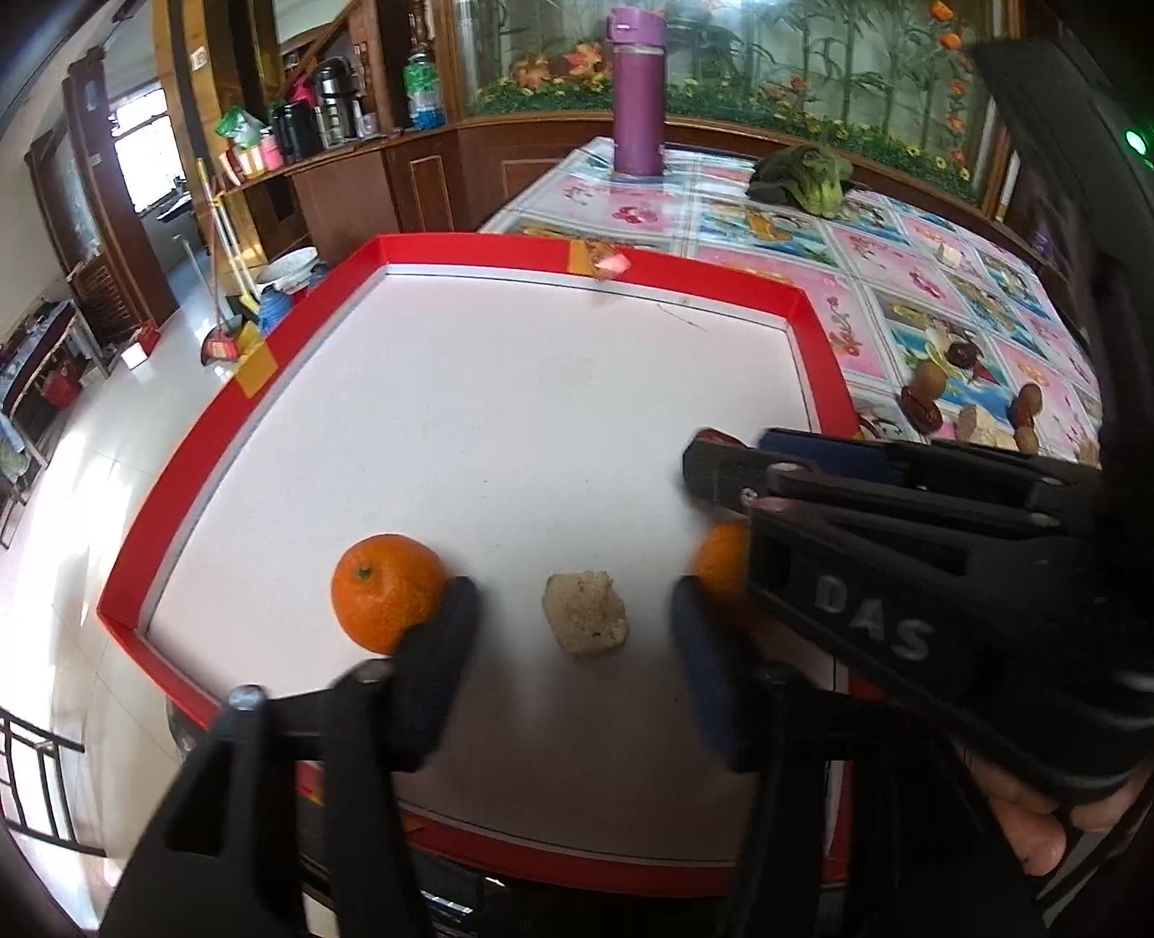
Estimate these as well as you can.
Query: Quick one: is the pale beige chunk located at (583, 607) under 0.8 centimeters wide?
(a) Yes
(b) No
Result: (b)
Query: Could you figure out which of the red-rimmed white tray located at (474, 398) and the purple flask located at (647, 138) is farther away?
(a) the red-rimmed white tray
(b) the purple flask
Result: (b)
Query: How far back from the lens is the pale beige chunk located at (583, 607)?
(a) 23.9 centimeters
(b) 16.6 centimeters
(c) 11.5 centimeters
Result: (c)
